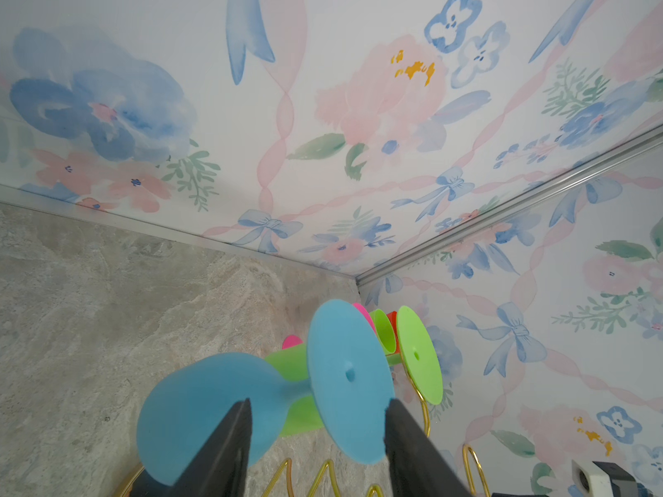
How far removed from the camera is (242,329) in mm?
476

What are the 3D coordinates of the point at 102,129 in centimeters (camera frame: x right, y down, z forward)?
(-24.9, -12.1, 29.3)

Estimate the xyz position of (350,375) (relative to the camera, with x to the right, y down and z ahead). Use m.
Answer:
(0.010, 0.064, 0.150)

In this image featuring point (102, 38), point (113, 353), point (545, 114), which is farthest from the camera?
point (545, 114)

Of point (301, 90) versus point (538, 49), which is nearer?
point (301, 90)

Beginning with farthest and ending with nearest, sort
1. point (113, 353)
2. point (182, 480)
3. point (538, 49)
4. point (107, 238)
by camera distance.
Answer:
point (538, 49), point (107, 238), point (113, 353), point (182, 480)

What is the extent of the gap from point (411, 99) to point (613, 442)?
0.775 m

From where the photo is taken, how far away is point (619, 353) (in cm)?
62.8

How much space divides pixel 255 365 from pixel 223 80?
27.1cm

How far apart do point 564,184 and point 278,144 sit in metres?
0.736

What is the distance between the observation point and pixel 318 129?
0.389 metres

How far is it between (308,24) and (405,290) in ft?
2.526

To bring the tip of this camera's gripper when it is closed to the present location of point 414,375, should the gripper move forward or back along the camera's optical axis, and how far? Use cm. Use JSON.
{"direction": "forward", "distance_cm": 11.5}

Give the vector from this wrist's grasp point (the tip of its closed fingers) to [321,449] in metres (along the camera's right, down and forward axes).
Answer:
(-0.014, 0.300, 0.420)

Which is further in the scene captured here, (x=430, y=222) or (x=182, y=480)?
(x=430, y=222)

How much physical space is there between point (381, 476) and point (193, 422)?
2.038 ft

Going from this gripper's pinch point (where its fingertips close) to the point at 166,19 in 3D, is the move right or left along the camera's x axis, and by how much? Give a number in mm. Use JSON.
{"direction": "left", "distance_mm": 137}

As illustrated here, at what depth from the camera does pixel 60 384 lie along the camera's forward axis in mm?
265

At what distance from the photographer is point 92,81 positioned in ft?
0.834

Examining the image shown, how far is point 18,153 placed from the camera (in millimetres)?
283

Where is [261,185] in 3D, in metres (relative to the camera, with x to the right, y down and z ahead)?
(-0.114, -0.095, 0.447)

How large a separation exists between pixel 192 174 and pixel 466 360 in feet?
2.612

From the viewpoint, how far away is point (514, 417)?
702mm

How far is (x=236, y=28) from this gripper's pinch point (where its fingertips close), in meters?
0.308

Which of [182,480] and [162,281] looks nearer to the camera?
[182,480]

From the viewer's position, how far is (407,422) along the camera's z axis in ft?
0.262

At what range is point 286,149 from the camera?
1.318 feet
